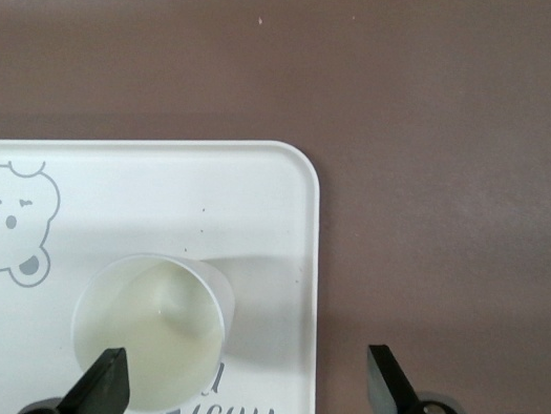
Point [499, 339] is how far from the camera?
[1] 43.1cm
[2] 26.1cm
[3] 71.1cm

2

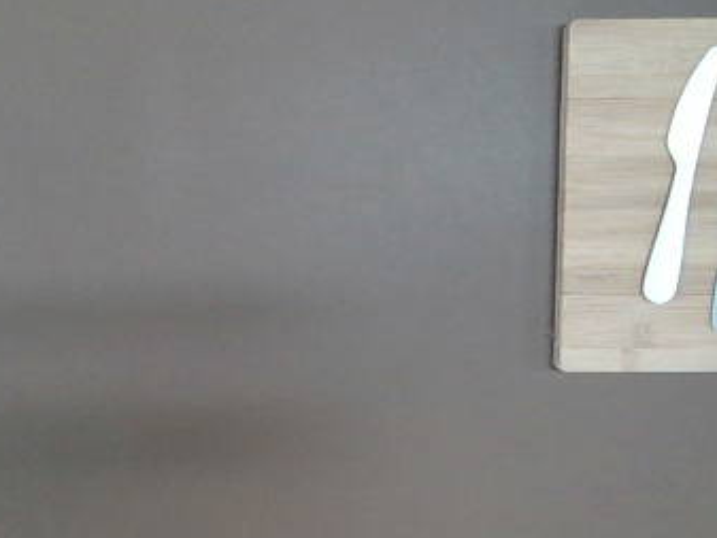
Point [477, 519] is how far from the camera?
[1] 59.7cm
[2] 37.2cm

1

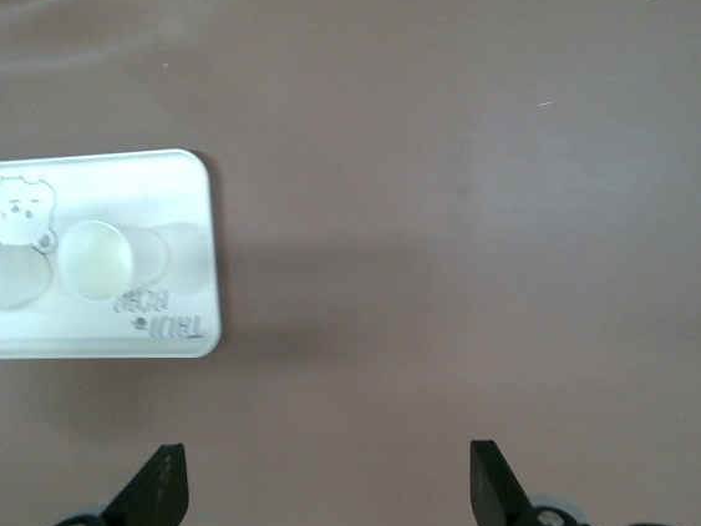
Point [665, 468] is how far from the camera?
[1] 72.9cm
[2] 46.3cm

2

